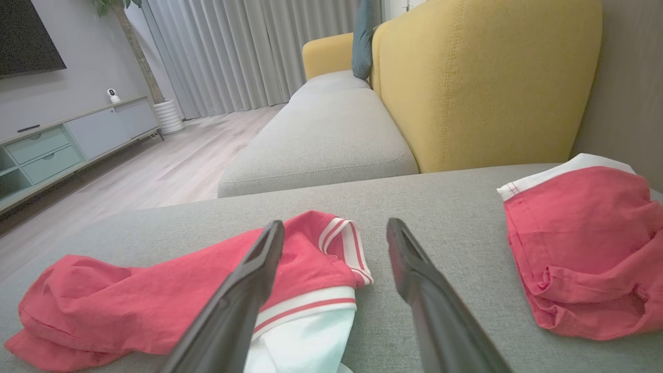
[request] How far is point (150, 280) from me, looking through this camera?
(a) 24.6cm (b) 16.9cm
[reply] (a)
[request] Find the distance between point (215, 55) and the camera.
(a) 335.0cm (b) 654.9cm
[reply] (a)
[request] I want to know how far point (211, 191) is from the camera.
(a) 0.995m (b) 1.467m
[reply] (b)
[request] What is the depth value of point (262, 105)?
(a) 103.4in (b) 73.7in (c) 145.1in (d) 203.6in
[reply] (c)
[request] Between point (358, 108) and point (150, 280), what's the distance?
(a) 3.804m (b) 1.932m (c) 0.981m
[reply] (c)
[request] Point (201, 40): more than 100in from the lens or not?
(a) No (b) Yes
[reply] (b)
